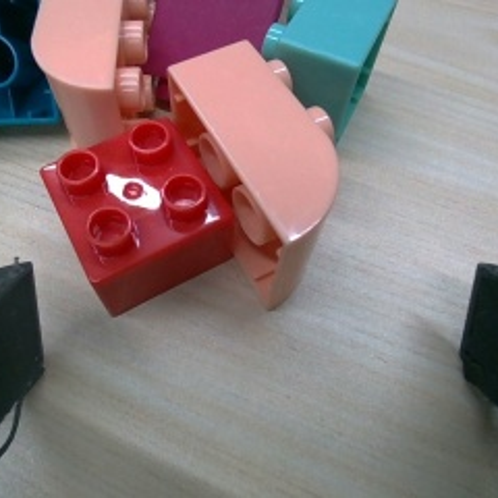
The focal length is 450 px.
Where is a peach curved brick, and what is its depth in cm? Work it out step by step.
Position in the image: (260, 137)
Edges: (222, 186), (330, 138)
Span in the image = √((330 − 222)² + (186 − 138)²) = 118 px
Actual span ≈ 2.3 cm
Depth = focal length × actual span / span in the image = 450 × 2.3 / 118 = 8.8 cm
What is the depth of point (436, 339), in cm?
9.9
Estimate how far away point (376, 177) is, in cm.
11.9
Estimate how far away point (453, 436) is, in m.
0.090
